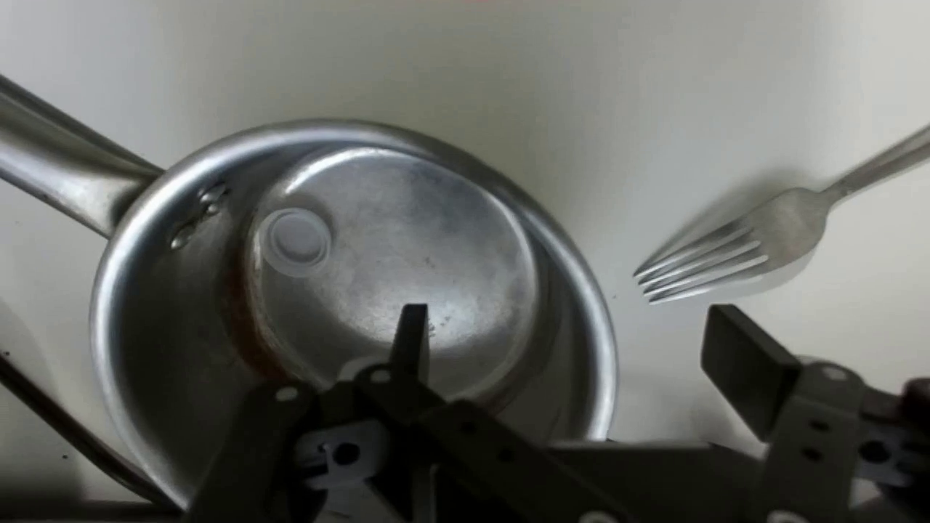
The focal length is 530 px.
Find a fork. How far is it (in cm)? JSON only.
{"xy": [793, 225], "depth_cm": 21.6}
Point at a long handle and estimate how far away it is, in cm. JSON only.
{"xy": [66, 160], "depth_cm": 14.4}
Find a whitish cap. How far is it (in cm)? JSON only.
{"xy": [295, 244], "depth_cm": 22.8}
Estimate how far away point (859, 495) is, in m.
0.272
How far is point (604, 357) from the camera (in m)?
0.166
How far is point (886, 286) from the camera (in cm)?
23.4
